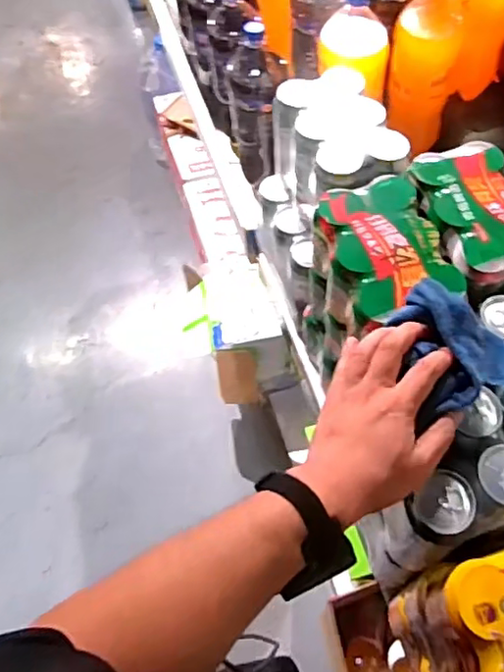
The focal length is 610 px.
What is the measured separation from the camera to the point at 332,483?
508 mm

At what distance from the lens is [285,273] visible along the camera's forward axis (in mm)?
944

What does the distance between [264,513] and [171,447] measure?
55.74 inches

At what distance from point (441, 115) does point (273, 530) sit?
88.2 centimetres

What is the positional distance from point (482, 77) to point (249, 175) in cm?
49.0

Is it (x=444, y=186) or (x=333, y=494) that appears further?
(x=444, y=186)

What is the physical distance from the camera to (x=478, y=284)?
25.38 inches

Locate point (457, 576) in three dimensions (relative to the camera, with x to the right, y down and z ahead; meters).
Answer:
(0.169, 0.195, 0.502)

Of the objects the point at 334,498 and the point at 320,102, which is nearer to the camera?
the point at 334,498

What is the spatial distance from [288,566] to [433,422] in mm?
179

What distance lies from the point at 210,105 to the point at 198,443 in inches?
38.94

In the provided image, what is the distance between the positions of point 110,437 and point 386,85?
4.341 ft

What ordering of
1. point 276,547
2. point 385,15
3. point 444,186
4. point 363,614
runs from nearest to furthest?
point 276,547 → point 444,186 → point 385,15 → point 363,614

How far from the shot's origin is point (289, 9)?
1.01 meters

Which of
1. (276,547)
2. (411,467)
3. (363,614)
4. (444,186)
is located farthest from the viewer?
(363,614)

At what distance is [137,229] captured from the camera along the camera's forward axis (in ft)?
8.41

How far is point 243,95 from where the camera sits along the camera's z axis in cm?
104.7

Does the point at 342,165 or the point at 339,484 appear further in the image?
the point at 342,165

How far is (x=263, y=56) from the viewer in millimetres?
1005

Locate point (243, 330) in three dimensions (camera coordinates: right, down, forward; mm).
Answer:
(-16, -20, 1572)

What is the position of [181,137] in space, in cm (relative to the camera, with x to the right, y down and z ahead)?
(-23.0, -66.4, 201.1)

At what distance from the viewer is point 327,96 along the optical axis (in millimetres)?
815

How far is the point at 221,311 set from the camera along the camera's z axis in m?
1.63
